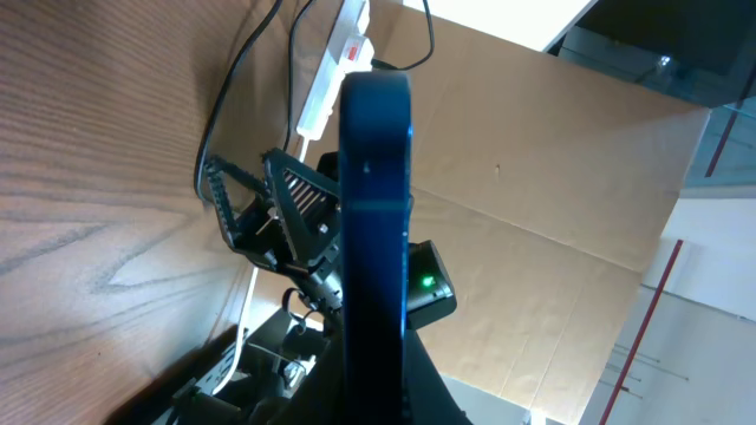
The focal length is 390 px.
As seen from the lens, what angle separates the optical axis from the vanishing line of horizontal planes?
About 2°.
